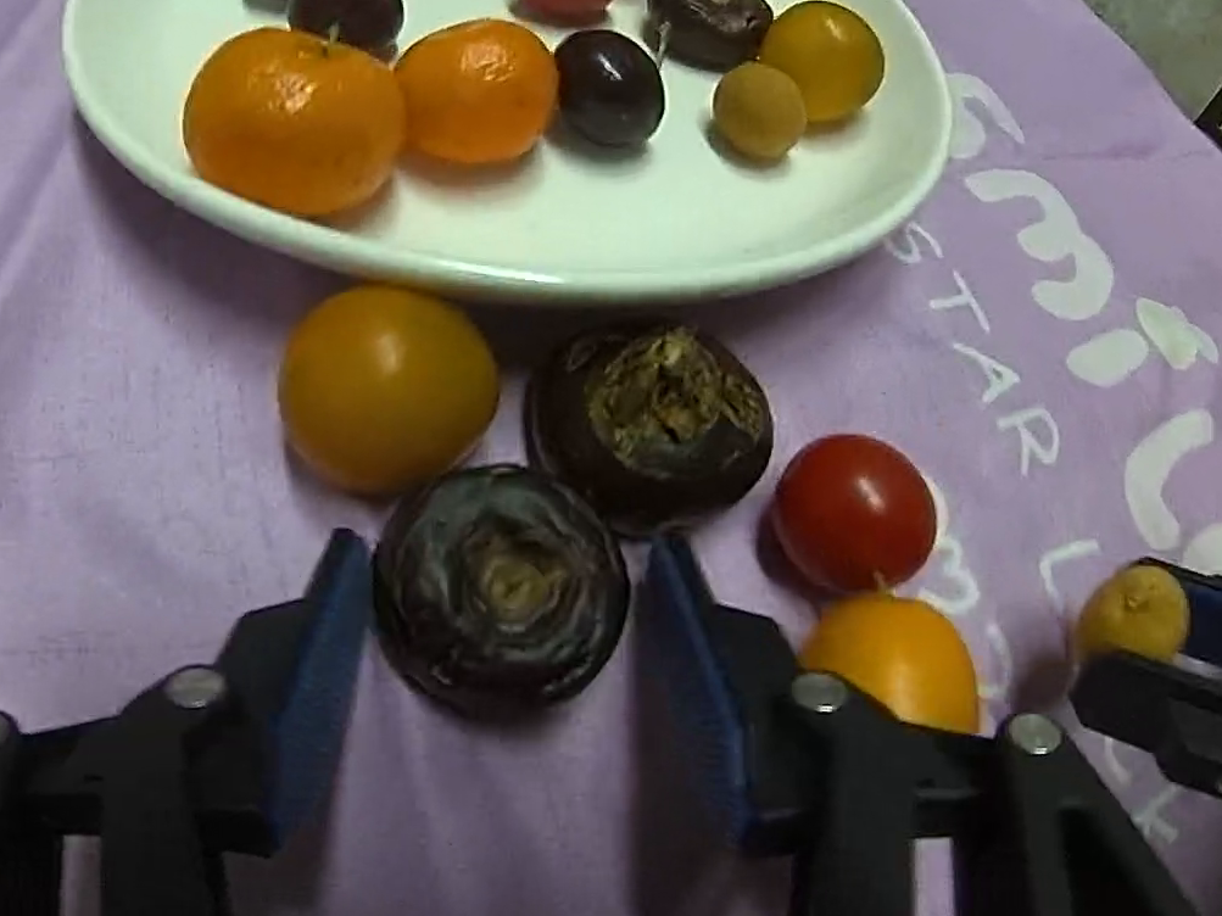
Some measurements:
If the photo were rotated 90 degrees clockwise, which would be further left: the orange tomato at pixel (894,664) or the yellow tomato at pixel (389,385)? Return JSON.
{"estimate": "the orange tomato"}
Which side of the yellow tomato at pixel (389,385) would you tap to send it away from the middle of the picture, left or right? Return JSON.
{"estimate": "right"}
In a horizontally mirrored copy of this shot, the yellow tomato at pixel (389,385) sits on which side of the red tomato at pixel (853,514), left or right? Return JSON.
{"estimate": "right"}
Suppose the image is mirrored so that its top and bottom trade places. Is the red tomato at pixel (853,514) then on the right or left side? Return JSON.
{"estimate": "right"}
